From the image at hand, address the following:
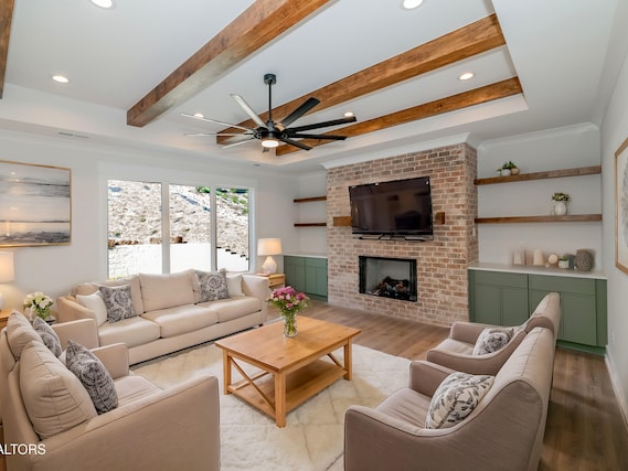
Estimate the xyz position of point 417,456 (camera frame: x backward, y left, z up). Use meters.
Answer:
(-1.35, -0.42, -0.91)

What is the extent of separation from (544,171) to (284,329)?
12.8 feet

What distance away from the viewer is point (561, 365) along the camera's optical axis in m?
3.43

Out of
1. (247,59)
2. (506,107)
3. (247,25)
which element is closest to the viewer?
(247,25)

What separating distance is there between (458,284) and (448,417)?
3390 mm

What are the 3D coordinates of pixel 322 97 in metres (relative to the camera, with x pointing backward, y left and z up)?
(-3.25, -0.08, 1.39)

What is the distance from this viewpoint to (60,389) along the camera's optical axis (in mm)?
1278

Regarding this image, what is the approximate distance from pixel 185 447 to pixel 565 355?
4.01m

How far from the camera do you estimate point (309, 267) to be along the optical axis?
6.31 metres

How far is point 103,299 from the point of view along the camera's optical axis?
11.2 feet

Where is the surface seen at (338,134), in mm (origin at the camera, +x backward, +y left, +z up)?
(-4744, -348, 1489)

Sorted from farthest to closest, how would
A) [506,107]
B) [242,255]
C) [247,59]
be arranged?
1. [242,255]
2. [506,107]
3. [247,59]

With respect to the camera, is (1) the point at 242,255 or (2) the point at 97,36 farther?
(1) the point at 242,255

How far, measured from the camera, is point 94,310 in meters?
3.24

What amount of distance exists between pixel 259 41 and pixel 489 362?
243cm

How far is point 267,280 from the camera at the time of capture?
465 centimetres

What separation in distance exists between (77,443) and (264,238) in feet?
15.9

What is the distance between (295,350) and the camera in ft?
8.79

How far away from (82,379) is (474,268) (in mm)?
4361

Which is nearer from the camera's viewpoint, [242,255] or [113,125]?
[113,125]

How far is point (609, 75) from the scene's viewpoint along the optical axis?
2650 millimetres

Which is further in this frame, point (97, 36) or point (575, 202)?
point (575, 202)

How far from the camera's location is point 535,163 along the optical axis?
4402 mm
